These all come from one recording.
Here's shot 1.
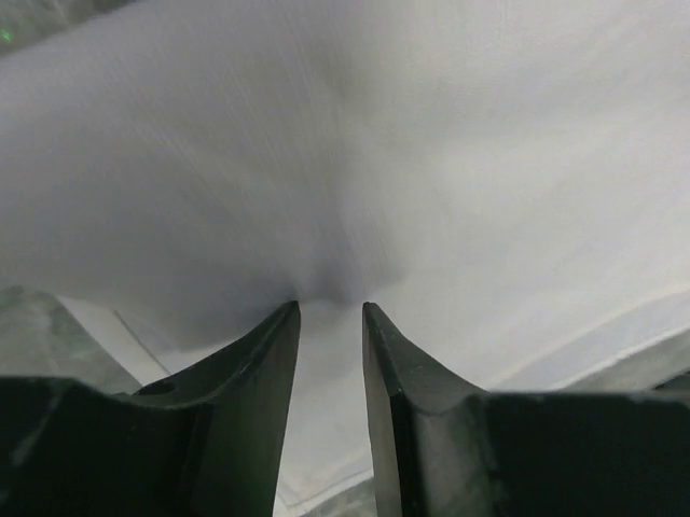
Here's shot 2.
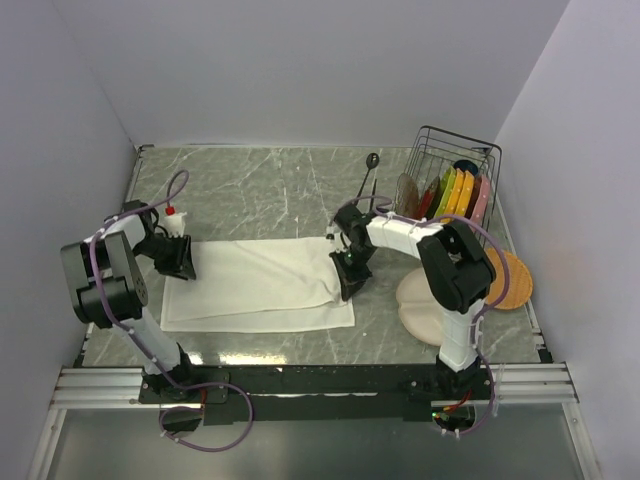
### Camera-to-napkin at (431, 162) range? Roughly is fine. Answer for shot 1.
Approx. 5 inches

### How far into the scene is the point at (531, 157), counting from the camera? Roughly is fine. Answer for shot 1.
Approx. 6 inches

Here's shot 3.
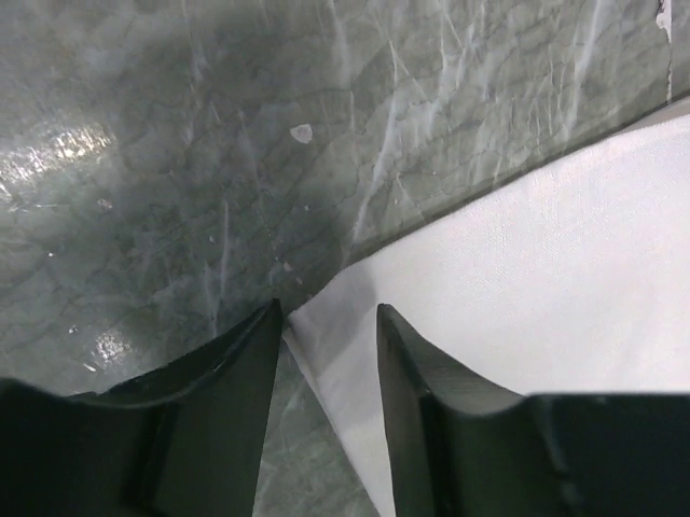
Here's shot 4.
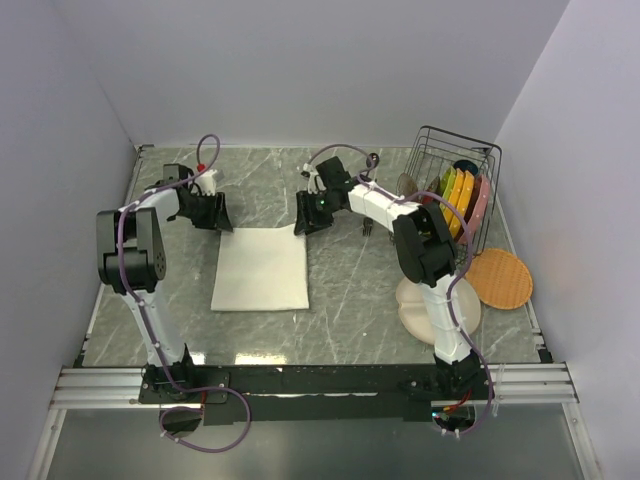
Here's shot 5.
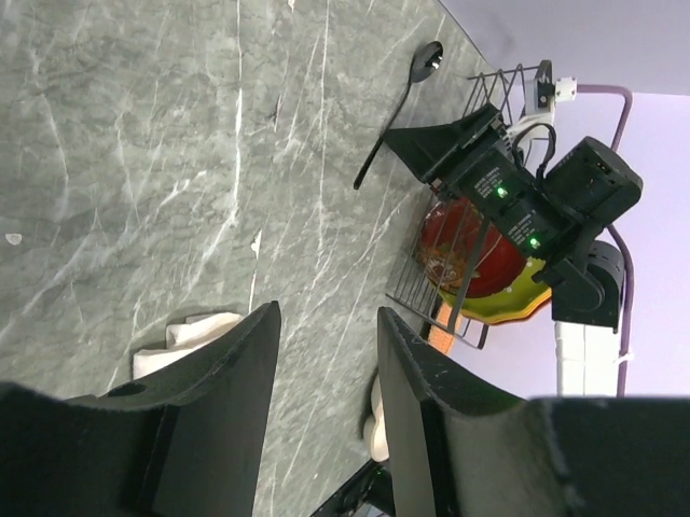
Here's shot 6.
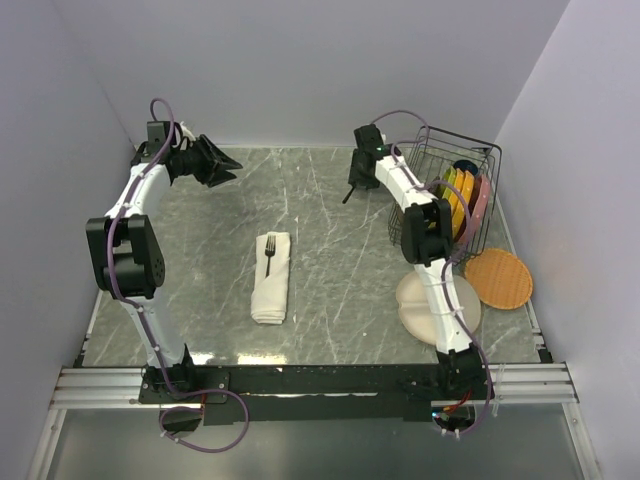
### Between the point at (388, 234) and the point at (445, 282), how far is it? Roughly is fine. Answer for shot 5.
Approx. 5 inches

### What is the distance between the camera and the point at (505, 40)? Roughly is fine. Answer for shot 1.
Approx. 5 inches

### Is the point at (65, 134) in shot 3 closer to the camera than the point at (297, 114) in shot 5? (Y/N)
Y

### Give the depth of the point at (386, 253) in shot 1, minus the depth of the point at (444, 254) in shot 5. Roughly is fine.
-19 inches

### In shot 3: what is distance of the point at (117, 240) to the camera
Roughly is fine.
Approx. 5 inches

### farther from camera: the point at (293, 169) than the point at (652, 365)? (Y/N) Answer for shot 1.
N

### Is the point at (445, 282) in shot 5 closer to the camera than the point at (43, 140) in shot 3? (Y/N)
N

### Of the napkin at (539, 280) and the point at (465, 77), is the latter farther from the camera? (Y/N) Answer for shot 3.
N

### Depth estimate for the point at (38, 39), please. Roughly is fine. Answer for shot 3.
Approx. 4 inches

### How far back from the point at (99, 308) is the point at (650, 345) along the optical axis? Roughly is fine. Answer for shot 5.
Approx. 19 inches

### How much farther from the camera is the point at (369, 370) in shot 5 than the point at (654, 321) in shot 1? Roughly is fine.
15 inches

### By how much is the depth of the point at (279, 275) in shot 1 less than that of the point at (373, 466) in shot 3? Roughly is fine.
2 inches

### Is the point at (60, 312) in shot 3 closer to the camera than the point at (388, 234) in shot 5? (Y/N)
Y

